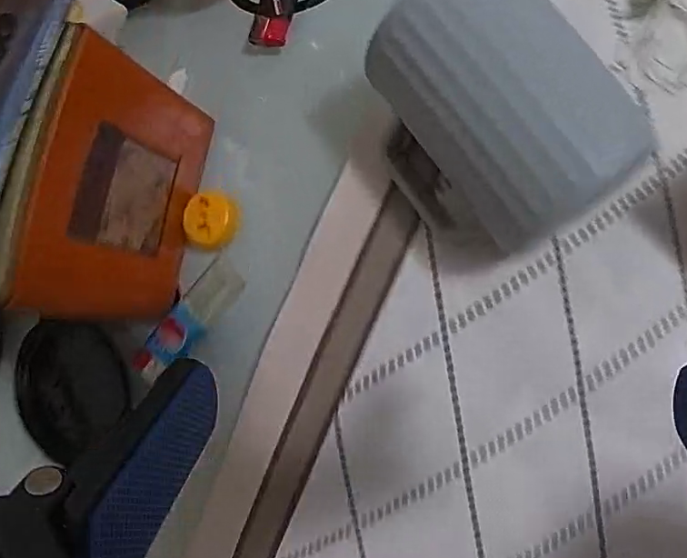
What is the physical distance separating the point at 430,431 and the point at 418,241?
3.51 inches

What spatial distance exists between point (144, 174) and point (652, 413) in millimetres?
261

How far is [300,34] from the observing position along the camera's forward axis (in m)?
0.293

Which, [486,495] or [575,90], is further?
[486,495]

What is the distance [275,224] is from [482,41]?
0.146 m

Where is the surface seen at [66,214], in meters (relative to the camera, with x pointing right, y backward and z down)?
(-0.115, -0.210, -0.022)

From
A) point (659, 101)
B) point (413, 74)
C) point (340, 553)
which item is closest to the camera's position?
point (413, 74)

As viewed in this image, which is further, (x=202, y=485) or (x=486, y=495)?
(x=202, y=485)

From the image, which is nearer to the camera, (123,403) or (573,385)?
(573,385)

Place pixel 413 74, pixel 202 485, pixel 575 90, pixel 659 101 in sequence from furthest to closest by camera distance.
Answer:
1. pixel 202 485
2. pixel 659 101
3. pixel 413 74
4. pixel 575 90

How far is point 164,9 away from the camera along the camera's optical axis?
32.4 centimetres

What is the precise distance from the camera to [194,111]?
27.8cm

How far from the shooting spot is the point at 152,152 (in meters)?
0.254

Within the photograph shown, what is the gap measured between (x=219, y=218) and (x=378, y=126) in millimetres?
94

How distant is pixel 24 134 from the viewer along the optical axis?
7.23 inches

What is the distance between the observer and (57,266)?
0.210 m

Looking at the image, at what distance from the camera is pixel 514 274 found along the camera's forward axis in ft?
0.804

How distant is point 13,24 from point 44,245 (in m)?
0.093

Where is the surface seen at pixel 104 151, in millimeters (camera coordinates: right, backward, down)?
(-105, -222, -51)

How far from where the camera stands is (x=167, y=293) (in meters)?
0.289

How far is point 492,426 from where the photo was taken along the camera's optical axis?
0.242 meters

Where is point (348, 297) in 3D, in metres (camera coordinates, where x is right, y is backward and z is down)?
(0.002, -0.266, 0.009)

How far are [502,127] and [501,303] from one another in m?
0.093
